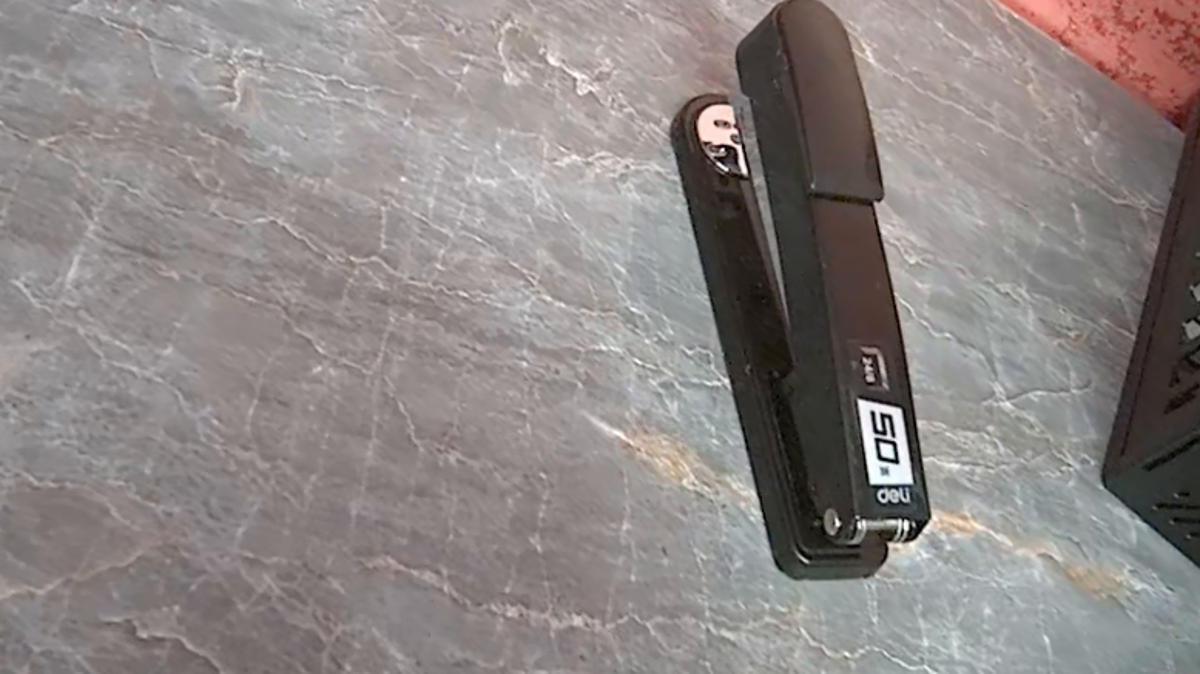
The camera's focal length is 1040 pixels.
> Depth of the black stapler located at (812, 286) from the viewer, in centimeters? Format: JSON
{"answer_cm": 27.3}
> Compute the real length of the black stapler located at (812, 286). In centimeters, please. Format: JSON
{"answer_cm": 14.6}
